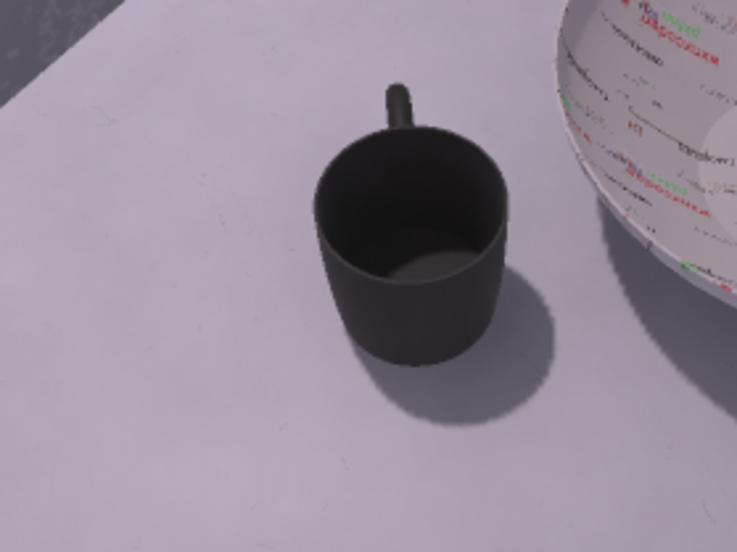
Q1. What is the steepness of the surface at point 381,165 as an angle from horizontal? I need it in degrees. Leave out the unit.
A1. 89

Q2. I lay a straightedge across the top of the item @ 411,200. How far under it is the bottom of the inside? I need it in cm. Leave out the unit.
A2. 6

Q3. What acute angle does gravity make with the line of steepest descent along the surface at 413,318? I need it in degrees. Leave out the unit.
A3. 2

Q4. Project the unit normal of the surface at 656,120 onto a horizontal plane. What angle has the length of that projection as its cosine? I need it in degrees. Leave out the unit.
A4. 53

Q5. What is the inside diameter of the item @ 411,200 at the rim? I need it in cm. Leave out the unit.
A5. 7

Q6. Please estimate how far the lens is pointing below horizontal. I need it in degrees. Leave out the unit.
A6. 58

